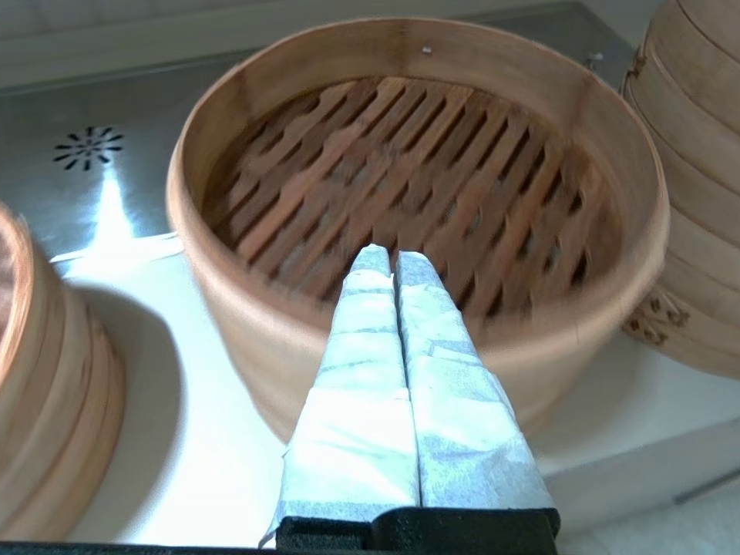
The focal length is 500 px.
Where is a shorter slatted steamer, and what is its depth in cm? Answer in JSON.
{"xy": [399, 133], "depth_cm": 33.7}
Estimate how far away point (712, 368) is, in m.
0.392
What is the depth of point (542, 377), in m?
0.229
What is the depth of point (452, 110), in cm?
35.1
